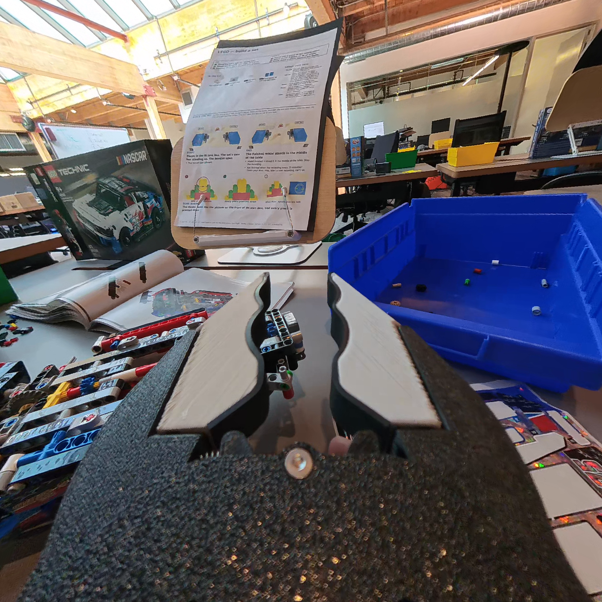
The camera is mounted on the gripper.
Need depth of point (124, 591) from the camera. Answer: The camera is 4 cm from point (124, 591).
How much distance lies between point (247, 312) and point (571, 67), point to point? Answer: Estimated: 781 cm.
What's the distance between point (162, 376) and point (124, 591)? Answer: It comes to 5 cm.
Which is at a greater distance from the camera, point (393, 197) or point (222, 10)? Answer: It's point (222, 10).
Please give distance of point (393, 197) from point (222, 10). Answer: Somewhere around 640 cm.
